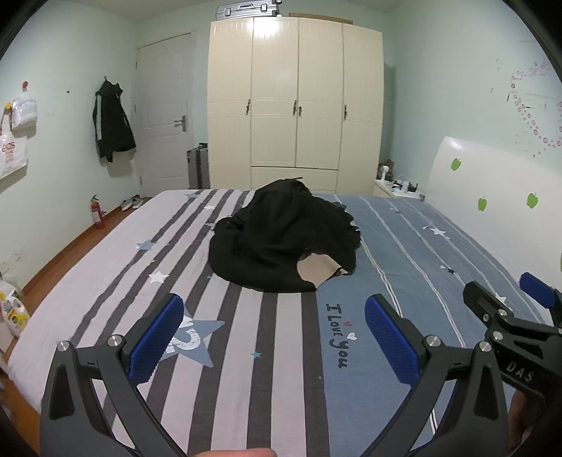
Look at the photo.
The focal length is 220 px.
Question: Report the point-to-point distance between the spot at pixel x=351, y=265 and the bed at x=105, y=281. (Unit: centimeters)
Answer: 88.6

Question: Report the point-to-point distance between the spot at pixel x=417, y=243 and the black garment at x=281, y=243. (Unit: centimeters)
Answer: 69.5

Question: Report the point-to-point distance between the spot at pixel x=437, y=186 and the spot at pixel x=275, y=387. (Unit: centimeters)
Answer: 185.5

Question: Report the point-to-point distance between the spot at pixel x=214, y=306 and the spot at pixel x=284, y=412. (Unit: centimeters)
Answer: 34.2

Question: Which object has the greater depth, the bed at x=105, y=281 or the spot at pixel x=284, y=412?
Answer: bed at x=105, y=281

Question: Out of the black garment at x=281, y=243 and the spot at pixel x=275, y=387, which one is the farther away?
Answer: black garment at x=281, y=243

